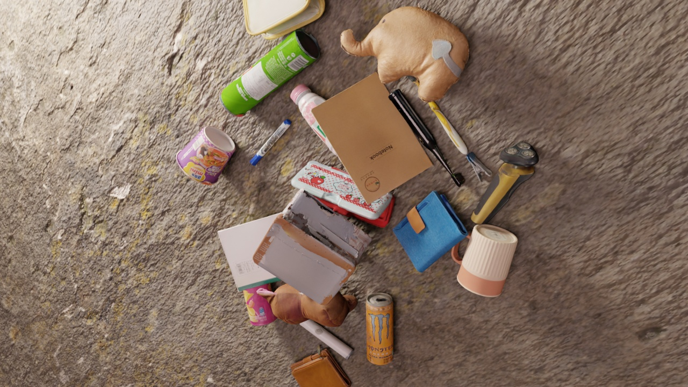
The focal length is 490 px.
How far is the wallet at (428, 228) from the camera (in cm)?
93.1
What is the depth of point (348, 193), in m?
0.939
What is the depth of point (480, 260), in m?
0.857
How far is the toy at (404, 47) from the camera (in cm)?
85.3
